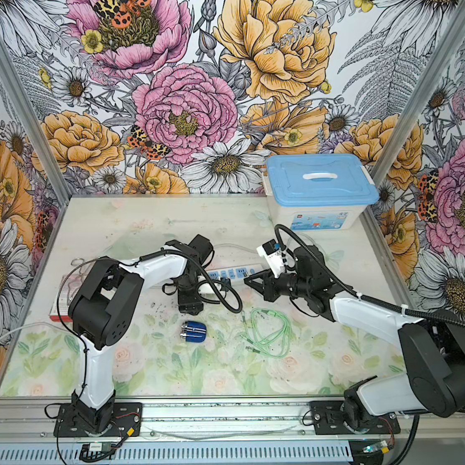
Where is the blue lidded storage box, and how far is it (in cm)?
(304, 192), 101.6 cm
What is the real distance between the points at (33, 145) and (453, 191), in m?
1.265
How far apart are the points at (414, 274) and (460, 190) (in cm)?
30.8
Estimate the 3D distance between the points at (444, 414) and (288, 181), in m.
0.732
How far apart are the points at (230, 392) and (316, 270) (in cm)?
38.2
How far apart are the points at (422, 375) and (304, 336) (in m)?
0.448
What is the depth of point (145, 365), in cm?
84.1
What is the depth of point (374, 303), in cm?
57.7
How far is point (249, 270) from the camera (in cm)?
99.3
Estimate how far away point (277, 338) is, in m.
0.884
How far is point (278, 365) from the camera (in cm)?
83.8
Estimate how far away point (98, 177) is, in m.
1.217
